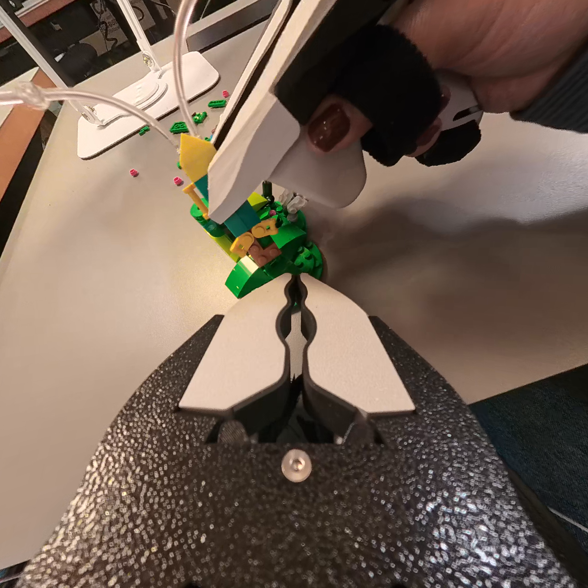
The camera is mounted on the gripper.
Q1. how far behind the surface at x=314, y=8, depth-wise, is the surface at x=422, y=250?
A1. 8.6 centimeters

Q2. how far behind the surface at x=471, y=532, depth-wise, is the surface at x=582, y=567?
A2. 4.6 centimeters

Q3. how far behind the surface at x=391, y=384, depth-wise, is the surface at x=435, y=139?
A3. 5.6 centimeters

Q4. Let me know the depth of the surface at x=472, y=11.
A4. 7.2 centimeters

Q5. Measure the surface at x=582, y=567 to the surface at x=422, y=250, straight line.
A5. 14.1 centimeters

Q6. What distance is there between the surface at x=435, y=139 and the surface at x=314, y=8?
A6. 9.0 centimeters

Q7. what is distance between the surface at x=472, y=11 and the surface at x=391, y=384
A7. 11.2 centimeters

